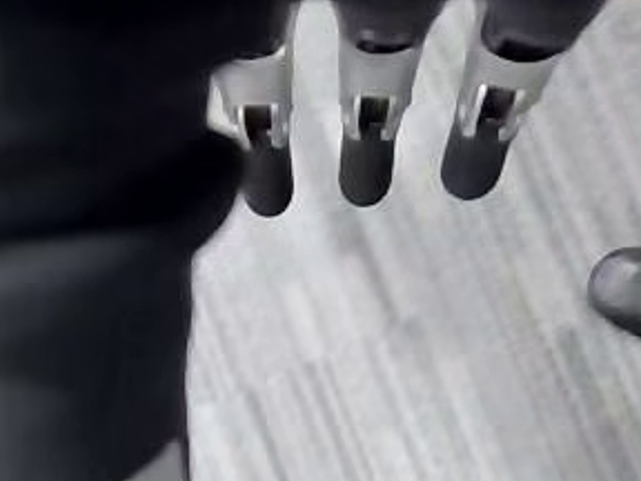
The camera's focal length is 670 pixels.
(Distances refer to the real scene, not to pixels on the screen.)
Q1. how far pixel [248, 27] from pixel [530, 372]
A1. 54.3 cm

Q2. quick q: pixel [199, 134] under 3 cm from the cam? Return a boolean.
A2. false

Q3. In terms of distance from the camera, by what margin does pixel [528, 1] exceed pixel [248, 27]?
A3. 3.7 cm

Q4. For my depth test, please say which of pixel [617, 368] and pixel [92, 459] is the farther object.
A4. pixel [617, 368]

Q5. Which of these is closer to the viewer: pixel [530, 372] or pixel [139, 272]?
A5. pixel [139, 272]

